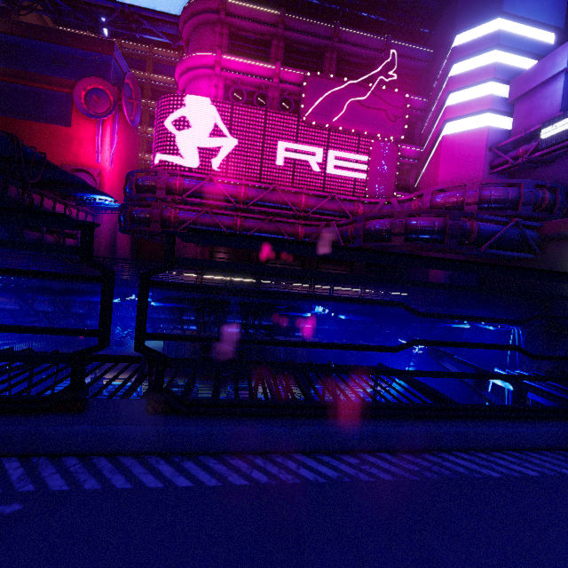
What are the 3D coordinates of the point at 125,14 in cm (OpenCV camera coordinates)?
(-1671, -2841, 2995)

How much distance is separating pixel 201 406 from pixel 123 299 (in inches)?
362

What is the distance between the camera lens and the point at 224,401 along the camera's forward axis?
2014 millimetres

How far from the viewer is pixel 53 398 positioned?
1809 mm

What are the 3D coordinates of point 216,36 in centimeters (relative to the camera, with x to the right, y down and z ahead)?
(-585, -2158, 2480)

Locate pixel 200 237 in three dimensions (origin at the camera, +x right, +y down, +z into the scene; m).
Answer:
(-0.56, -0.31, 1.89)

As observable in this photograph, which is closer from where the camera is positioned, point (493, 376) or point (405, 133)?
point (493, 376)

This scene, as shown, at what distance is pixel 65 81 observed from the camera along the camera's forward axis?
29.9 m

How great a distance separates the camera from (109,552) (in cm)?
113

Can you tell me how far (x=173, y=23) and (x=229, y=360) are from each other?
40901 millimetres

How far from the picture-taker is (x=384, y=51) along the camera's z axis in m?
26.6

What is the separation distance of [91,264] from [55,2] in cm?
4551

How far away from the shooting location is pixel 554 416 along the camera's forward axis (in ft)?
8.07

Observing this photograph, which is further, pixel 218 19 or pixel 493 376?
pixel 218 19

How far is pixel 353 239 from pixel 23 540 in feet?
68.7

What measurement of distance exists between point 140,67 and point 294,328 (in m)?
59.4

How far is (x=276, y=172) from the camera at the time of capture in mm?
24609

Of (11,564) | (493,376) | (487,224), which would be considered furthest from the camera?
(487,224)

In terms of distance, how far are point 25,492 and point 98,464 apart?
310 mm

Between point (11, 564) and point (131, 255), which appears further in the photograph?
point (131, 255)

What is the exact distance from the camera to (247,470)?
1671 millimetres

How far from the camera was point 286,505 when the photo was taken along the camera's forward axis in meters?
1.45

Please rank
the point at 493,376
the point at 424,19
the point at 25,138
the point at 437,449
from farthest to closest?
1. the point at 424,19
2. the point at 25,138
3. the point at 493,376
4. the point at 437,449
